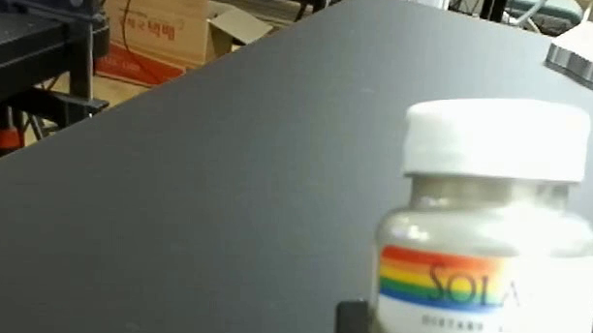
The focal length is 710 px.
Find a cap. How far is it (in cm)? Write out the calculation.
Position in the image: (492, 137)
Opposite edges: (406, 134), (587, 142)
Apparent span = √((587 - 406)² + (142 - 134)²) = 181 px
True span ≈ 3.7 cm
Distance = focal length × true span / apparent span = 710 × 3.7 / 181 = 14.5 cm
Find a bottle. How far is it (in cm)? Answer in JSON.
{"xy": [488, 254], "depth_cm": 13.6}
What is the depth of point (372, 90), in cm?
57.7
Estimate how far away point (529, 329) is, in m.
0.138
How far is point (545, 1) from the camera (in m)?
3.073
